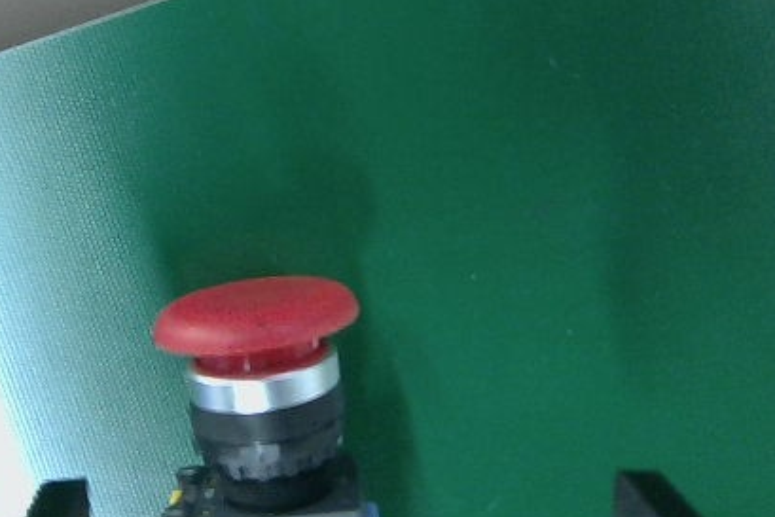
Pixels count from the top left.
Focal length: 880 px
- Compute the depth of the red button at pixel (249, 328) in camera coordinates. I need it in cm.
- It's about 16.0 cm away.
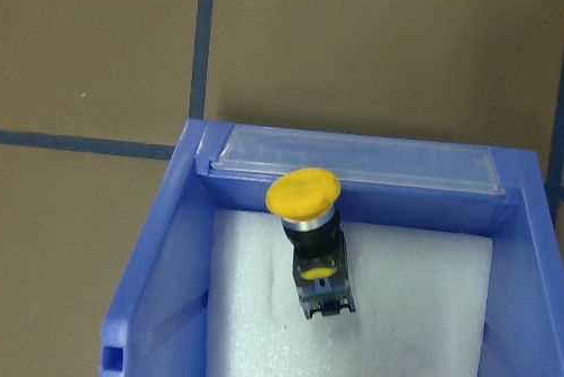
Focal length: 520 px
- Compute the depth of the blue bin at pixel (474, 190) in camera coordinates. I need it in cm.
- It's about 27.0 cm away.
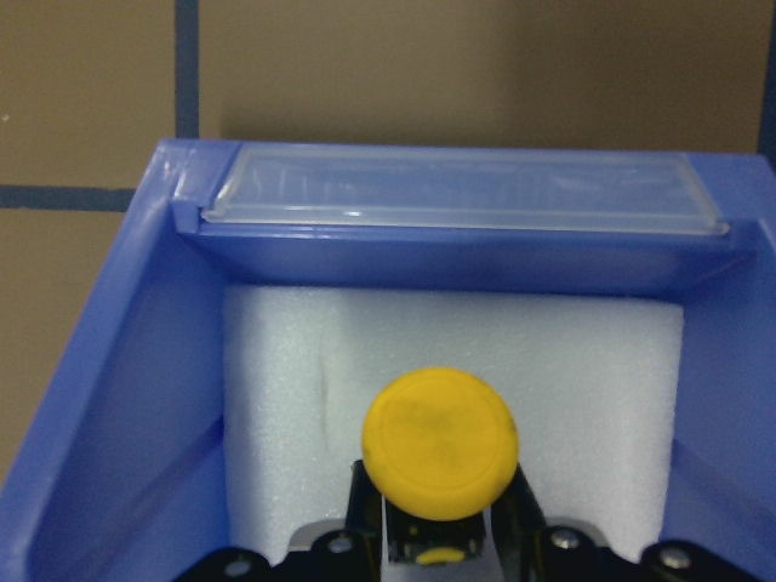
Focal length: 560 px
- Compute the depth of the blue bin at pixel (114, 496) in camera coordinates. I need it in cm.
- It's about 14.9 cm away.
